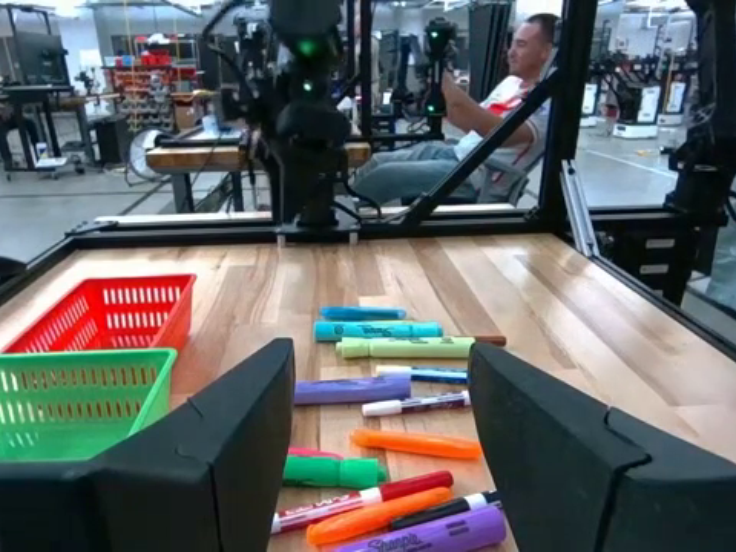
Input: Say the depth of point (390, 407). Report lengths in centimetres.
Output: approx. 37.3 cm
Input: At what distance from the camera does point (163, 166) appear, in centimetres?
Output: approx. 172.3 cm
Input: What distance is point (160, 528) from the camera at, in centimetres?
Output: approx. 4.2 cm
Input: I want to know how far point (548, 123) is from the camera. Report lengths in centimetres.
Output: approx. 73.8 cm
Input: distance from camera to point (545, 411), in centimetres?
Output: approx. 7.6 cm
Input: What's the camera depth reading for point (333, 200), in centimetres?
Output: approx. 76.5 cm
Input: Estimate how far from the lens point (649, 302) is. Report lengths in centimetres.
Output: approx. 55.8 cm
